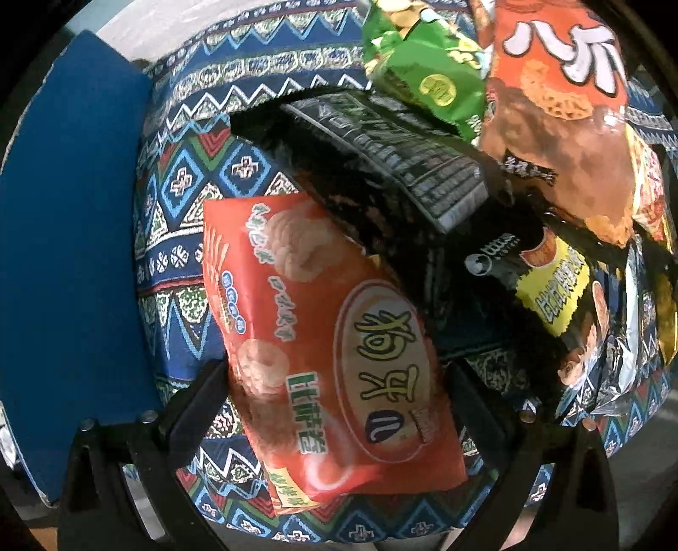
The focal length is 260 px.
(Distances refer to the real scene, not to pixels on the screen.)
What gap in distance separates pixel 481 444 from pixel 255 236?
101 mm

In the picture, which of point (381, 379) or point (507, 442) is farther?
point (381, 379)

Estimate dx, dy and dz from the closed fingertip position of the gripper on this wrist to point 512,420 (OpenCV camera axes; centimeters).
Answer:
(5.4, 0.6, -7.3)

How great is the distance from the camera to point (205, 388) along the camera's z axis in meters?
0.078

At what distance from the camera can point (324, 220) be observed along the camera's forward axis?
82mm

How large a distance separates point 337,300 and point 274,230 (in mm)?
30

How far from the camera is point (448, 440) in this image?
0.082m

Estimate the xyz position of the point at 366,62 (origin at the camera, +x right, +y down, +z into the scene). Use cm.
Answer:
(1.4, -10.4, 8.8)

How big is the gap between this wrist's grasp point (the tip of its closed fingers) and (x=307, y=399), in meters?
0.056

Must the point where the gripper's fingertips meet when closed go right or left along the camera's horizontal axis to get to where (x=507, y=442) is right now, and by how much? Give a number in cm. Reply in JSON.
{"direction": "right", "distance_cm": 4.9}

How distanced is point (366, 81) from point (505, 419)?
0.464ft

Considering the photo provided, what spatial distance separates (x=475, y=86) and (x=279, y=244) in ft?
0.386

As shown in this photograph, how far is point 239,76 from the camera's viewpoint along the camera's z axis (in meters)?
0.088

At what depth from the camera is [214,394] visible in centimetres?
8.2

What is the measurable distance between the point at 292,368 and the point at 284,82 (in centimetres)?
11.9

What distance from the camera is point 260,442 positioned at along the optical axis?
7.6 centimetres

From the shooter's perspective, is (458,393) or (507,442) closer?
(507,442)

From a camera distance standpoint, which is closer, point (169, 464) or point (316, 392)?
point (169, 464)

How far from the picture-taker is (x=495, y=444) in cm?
5.7

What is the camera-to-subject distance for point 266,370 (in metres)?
0.076

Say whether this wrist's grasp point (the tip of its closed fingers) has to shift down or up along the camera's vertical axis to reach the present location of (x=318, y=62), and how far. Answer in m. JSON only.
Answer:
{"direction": "up", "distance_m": 0.138}

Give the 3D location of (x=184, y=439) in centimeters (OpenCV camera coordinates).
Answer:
(-4.8, 4.8, 6.1)

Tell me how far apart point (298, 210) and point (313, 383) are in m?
0.055

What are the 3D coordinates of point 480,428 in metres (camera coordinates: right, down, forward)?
(0.047, 0.047, 0.067)

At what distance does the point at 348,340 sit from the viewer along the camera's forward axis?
0.264 ft
